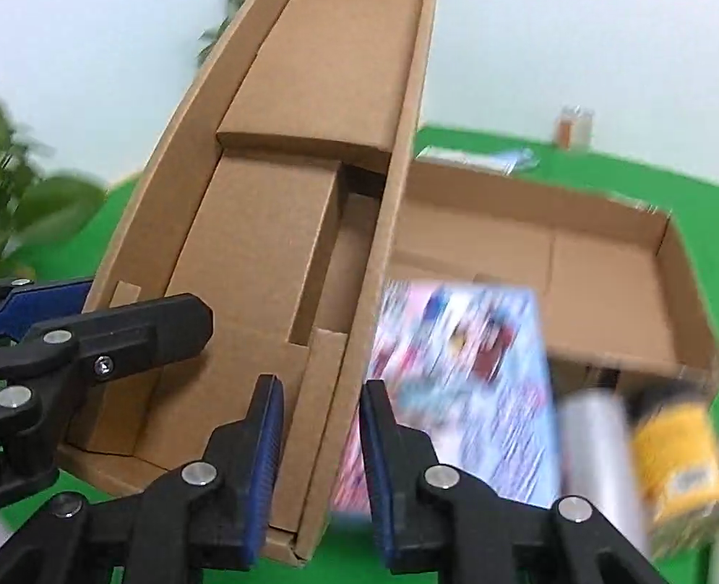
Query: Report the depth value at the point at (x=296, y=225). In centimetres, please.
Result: About 15.3 centimetres
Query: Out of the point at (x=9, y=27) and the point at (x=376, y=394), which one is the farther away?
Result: The point at (x=9, y=27)
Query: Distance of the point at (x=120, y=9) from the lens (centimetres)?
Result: About 62.8 centimetres
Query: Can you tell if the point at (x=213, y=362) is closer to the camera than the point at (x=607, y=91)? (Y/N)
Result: Y
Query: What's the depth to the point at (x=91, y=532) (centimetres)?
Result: About 6.0 centimetres
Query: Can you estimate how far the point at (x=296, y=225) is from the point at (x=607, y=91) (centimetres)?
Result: About 106.7 centimetres
